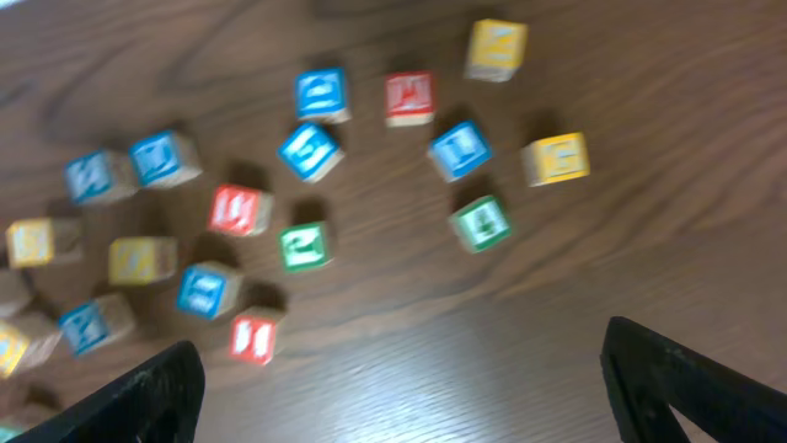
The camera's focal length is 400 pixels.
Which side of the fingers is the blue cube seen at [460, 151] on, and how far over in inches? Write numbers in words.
Two inches right.
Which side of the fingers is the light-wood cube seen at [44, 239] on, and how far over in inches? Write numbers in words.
Ten inches left.
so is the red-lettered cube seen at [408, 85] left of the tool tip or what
No.
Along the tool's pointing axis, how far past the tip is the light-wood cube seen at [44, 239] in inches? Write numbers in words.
Seven inches.
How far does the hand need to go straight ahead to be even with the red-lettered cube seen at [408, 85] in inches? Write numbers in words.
Nine inches.
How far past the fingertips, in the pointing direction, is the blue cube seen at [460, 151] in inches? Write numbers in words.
Eight inches.
